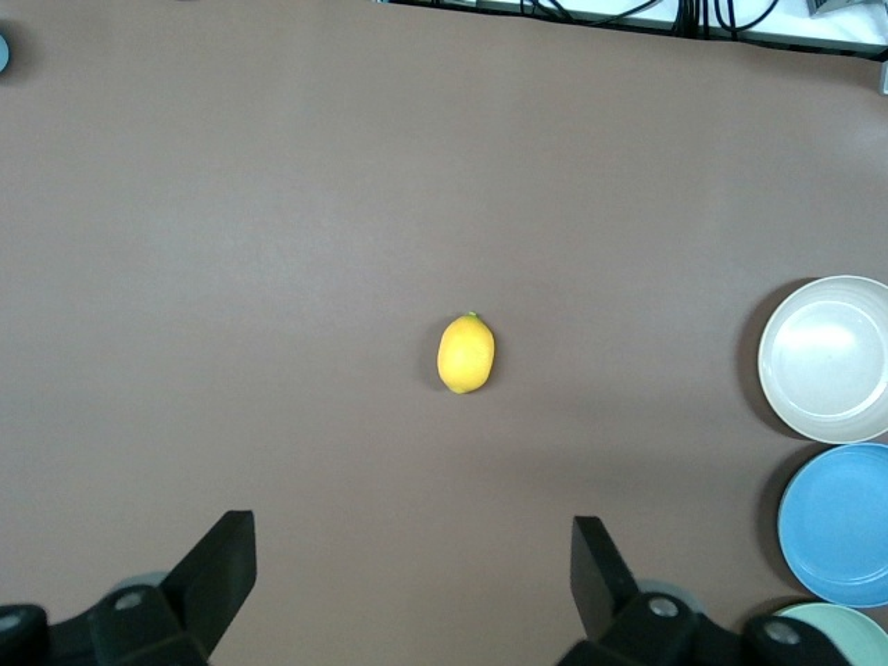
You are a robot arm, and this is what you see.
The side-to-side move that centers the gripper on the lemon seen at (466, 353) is thirty millimetres to the right.
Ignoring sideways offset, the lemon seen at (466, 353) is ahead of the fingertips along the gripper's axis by four hundred thirty-one millimetres.
